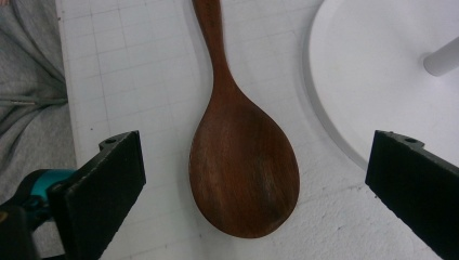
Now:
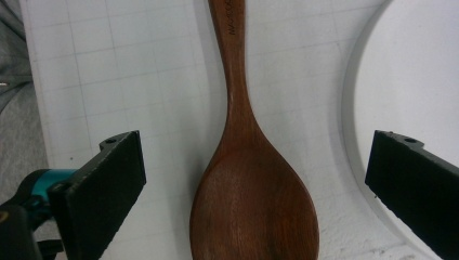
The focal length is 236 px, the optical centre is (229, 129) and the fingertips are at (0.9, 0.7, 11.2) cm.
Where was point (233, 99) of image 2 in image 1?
[217, 71]
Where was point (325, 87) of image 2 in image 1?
[288, 61]
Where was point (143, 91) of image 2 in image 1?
[148, 75]
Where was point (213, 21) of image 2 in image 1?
[198, 21]
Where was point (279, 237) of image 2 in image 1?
[266, 176]
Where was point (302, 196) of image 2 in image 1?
[280, 138]
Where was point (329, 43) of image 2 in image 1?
[287, 32]
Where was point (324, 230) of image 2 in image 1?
[305, 172]
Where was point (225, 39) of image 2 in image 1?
[208, 31]
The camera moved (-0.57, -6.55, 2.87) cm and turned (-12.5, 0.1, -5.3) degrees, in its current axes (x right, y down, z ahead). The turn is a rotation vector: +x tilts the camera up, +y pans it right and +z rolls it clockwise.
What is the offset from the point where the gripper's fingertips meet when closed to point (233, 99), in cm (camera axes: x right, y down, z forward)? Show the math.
In image 1: (217, 71)
Lens distortion: small
Corrected for the turn = (217, 71) rotated by (12.5, -0.1, 5.3) degrees = (224, 11)
Disparity in y = 11 - 99 = -88 px
Pixels from centre = 11 - 129 = -118 px
Depth = (focal length * move down - pixels from centre * move ahead) / disparity = (236 * (-6.55) - (-118) * 2.87) / (-88) = (-1545.8 - (-338.66)) / (-88) = -1207.14 / (-88) = 13.7 cm
Right of the camera = (x - centre x) * depth / focal length = (233 - 229) * 13.7 / 236 = 0.2 cm
Down from the camera = (y - centre y) * depth / focal length = (99 - 129) * 13.7 / 236 = -1.7 cm
Offset = (right, down, depth) - fingertips = (0.2, -1.7, 13.7) - (0.9, 0.7, 11.2) = (-0.7, -2.4, 2.5) cm
Would the fingertips close on that exact spot? no
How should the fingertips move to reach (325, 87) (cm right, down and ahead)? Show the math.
In image 1: (288, 61)
Lens distortion: small
Corrected for the turn = (288, 61) rotated by (12.5, -0.1, 5.3) degrees = (302, 7)
Disparity in y = 7 - 87 = -80 px
Pixels from centre = 7 - 129 = -122 px
Depth = (focal length * move down - pixels from centre * move ahead) / disparity = (236 * (-6.55) - (-122) * 2.87) / (-80) = (-1545.8 - (-350.14)) / (-80) = -1195.66 / (-80) = 14.9 cm
Right of the camera = (x - centre x) * depth / focal length = (325 - 229) * 14.9 / 236 = 6.1 cm
Down from the camera = (y - centre y) * depth / focal length = (87 - 129) * 14.9 / 236 = -2.7 cm
Offset = (right, down, depth) - fingertips = (6.1, -2.7, 14.9) - (0.9, 0.7, 11.2) = (5.2, -3.4, 3.7) cm
Would the fingertips close on that exact spot? no
